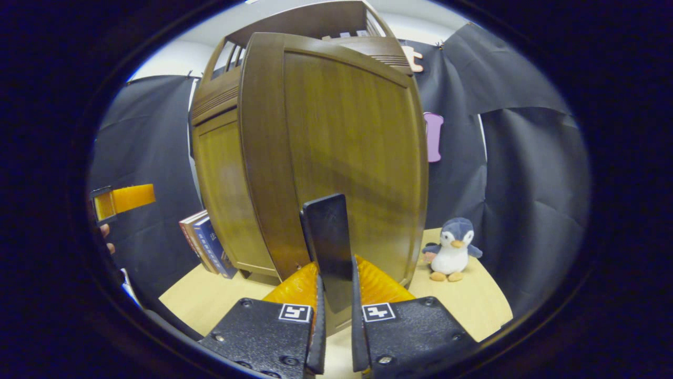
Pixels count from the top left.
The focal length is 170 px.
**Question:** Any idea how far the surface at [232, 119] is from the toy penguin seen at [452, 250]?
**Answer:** ~0.685 meters

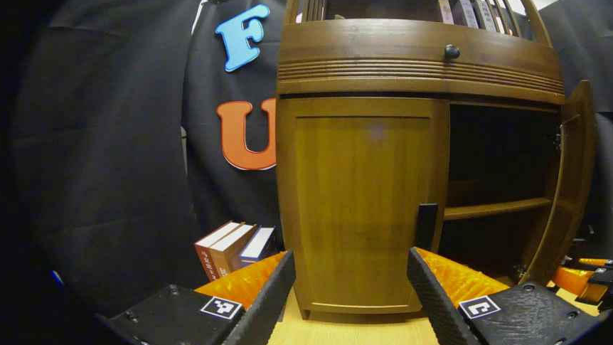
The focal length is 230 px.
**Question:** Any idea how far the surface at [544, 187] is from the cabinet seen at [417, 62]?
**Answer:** ~0.411 meters

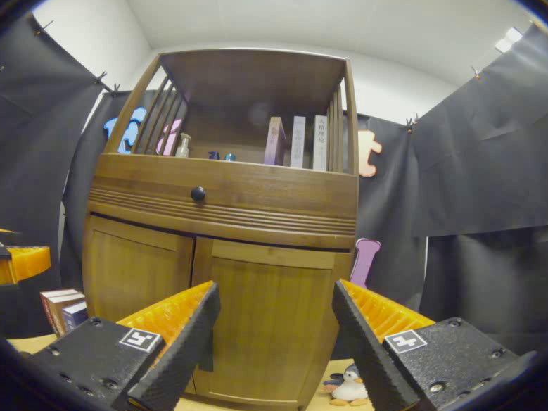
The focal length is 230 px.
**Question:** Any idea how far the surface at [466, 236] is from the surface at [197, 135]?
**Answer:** ~1.095 meters

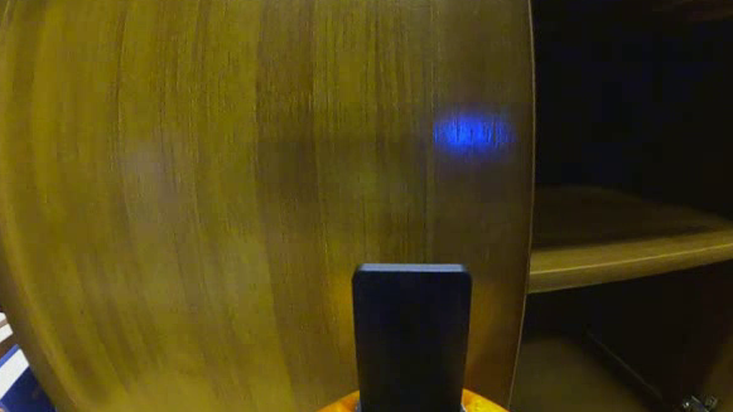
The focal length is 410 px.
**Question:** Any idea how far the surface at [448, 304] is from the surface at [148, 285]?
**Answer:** ~0.143 meters

